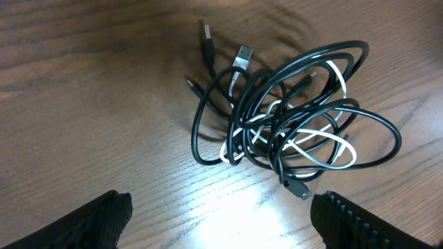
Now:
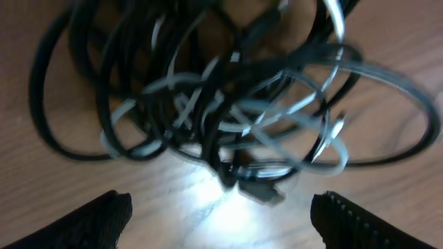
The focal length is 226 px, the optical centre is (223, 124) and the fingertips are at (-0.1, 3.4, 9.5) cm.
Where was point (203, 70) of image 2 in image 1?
[265, 113]
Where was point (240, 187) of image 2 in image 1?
[284, 185]
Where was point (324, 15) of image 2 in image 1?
[335, 79]
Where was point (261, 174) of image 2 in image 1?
[301, 174]
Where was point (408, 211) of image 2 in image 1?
[396, 207]
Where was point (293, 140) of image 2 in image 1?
[317, 152]
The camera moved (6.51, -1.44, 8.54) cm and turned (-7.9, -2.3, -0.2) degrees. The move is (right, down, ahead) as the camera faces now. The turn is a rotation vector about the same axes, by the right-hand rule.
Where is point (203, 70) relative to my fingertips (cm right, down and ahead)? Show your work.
In image 1: (265, 113)
Lens distortion: small
Corrected for the turn = (265, 113) rotated by (7.9, 2.3, 0.2) degrees = (275, 81)
Parallax in x = 275 - 203 = 72 px
Pixels from centre = 275 - 223 = 52 px
Depth = (focal length * move right - pixels from centre * move ahead) / parallax = (226 * 6.51 - 52 * 8.54) / 72 = (1471.26 - 444.08) / 72 = 1027.18 / 72 = 14.3 cm
Right of the camera = (x - centre x) * depth / focal length = (203 - 223) * 14.3 / 226 = -1.3 cm
Down from the camera = (y - centre y) * depth / focal length = (70 - 124) * 14.3 / 226 = -3.4 cm
Offset = (right, down, depth) - fingertips = (-1.3, -3.4, 14.3) - (-0.1, 3.4, 9.5) = (-1.2, -6.8, 4.8) cm
Between the fingers? no
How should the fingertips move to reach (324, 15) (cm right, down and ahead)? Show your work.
In image 1: (335, 79)
Lens distortion: small
Corrected for the turn = (335, 79) rotated by (7.9, 2.3, 0.2) degrees = (351, 45)
Parallax in y = 45 - 15 = 30 px
Pixels from centre = 45 - 124 = -79 px
Depth = (focal length * move down - pixels from centre * move ahead) / parallax = (226 * (-1.44) - (-79) * 8.54) / 30 = (-325.44 - (-674.66)) / 30 = 349.22 / 30 = 11.6 cm
Right of the camera = (x - centre x) * depth / focal length = (324 - 223) * 11.6 / 226 = 5.2 cm
Down from the camera = (y - centre y) * depth / focal length = (15 - 124) * 11.6 / 226 = -5.6 cm
Offset = (right, down, depth) - fingertips = (5.2, -5.6, 11.6) - (-0.1, 3.4, 9.5) = (5.3, -9.0, 2.1) cm
Between the fingers? no
